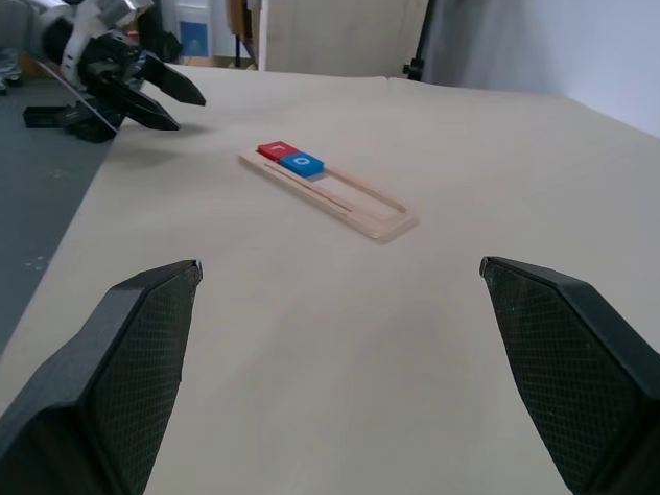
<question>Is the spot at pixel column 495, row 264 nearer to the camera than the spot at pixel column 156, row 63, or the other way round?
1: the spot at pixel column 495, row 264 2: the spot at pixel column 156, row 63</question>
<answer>1: the spot at pixel column 495, row 264</answer>
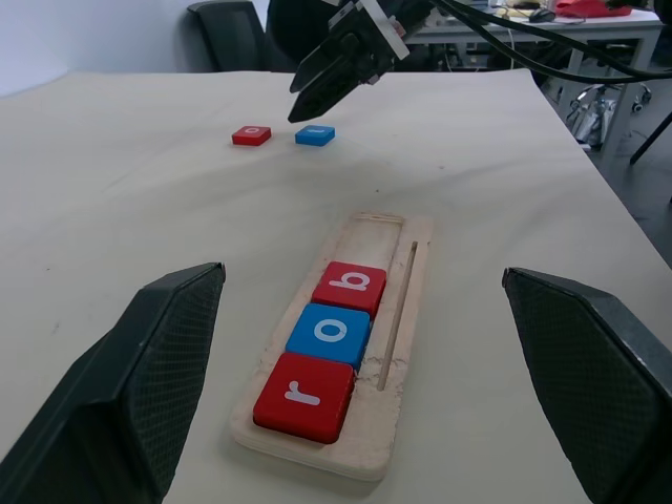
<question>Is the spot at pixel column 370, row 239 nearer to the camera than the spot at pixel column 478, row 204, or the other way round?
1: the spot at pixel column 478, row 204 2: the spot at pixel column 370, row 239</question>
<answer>2: the spot at pixel column 370, row 239</answer>
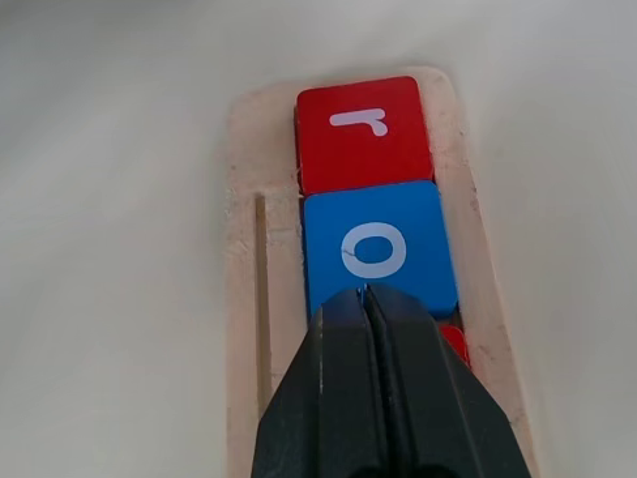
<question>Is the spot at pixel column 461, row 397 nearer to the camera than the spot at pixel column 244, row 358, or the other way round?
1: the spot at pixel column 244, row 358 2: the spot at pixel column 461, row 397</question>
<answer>2: the spot at pixel column 461, row 397</answer>
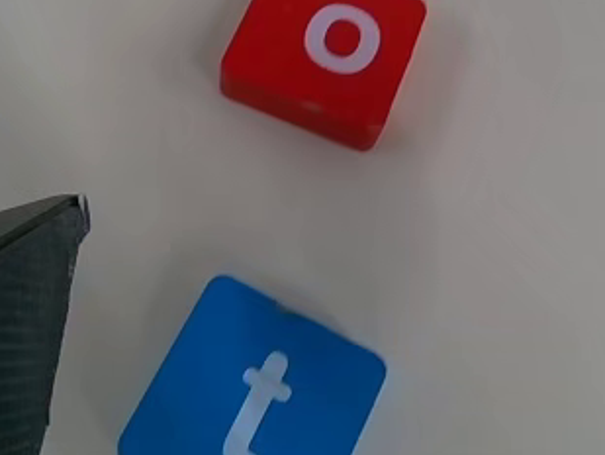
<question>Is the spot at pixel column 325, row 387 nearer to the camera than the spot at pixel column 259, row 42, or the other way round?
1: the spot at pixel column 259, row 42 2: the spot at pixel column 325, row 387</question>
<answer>2: the spot at pixel column 325, row 387</answer>
